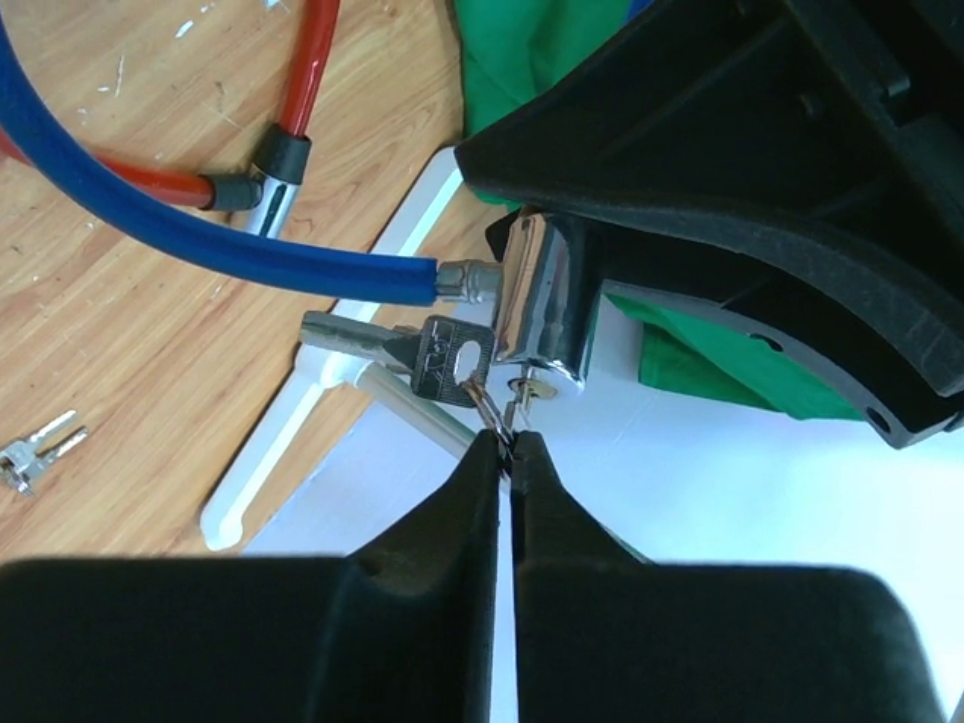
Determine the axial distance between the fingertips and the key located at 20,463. 8.0 cm
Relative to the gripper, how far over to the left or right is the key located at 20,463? Left by 24.3 cm
